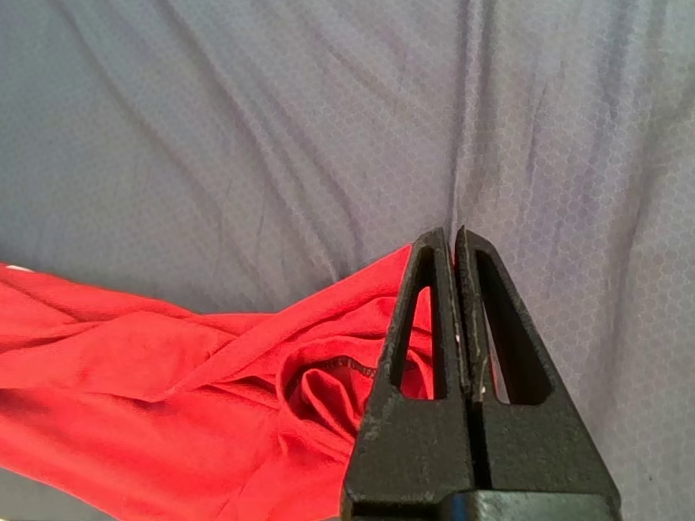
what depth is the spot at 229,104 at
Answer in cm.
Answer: I'd say 42.1 cm.
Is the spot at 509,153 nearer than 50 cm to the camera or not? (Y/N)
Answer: Y
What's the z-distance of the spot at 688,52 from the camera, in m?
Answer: It's 0.333 m away.
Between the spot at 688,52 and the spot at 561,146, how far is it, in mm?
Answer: Somewhere around 114 mm.
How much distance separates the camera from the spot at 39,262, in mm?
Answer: 442 mm or so.
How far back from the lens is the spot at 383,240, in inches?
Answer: The spot at 383,240 sits about 14.3 in away.
